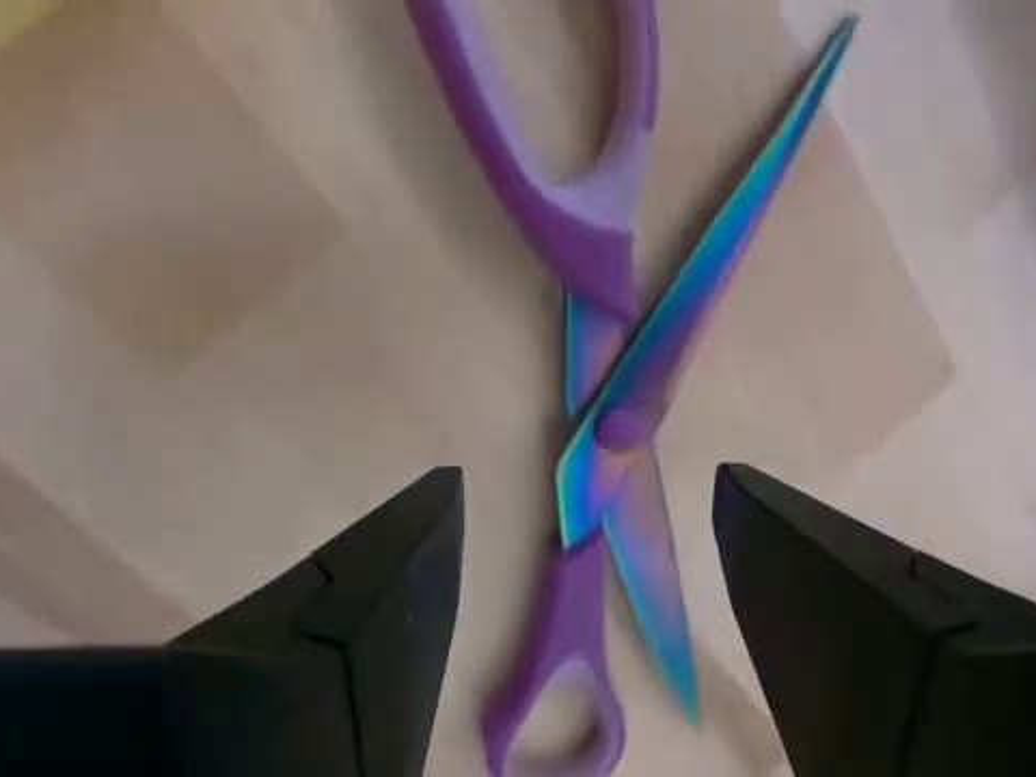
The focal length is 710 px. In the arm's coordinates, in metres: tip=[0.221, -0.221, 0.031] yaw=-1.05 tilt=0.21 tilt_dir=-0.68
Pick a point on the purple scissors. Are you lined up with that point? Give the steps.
Purple scissors: pixel (624, 359)
Going straight down, the gripper lands at: (550, 419)
Gap right in the image ≈ 0.015 m
Gap up in the image ≈ 0.013 m
Image right, in the arm's axes = (cos(yaw), sin(yaw)) = (cos(-1.05), sin(-1.05)) = (0.498, -0.867)
Image up, in the arm's axes = (-sin(yaw), cos(yaw)) = (0.867, 0.498)
Move = gap right × image right + gap up × image up = 0.015 × (0.498, -0.867) + 0.013 × (0.867, 0.498) = (0.019, -0.007) m
New position = tip + move = (0.221, -0.221) + (0.019, -0.007) = (0.240, -0.228) m
Distance to move = √(0.019² + (-0.007)²) = 0.02025 m
Lined up (within 0.02 m)? 0.02025 ≥ 0.02, so no
